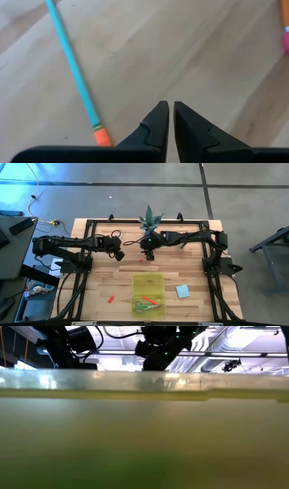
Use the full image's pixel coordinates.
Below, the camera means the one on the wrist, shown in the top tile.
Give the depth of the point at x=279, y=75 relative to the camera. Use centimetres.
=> 18.1 cm
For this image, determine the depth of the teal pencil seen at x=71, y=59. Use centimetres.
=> 18.9 cm
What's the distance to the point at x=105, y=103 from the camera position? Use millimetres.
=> 182 mm
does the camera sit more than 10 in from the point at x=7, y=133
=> no
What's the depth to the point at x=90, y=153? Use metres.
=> 0.035 m
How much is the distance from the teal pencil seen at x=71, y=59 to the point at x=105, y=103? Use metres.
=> 0.056 m
